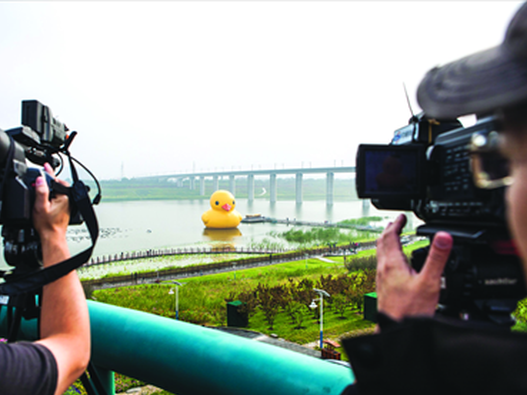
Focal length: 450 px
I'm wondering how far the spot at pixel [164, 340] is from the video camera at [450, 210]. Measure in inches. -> I'd say 17 inches.
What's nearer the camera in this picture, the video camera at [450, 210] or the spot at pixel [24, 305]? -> The video camera at [450, 210], by the look of it.
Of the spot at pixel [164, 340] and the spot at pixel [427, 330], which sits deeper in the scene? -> The spot at pixel [164, 340].
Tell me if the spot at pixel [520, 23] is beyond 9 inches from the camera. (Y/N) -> Y.
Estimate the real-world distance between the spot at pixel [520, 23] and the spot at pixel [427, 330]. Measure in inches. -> Somewhere around 12 inches.
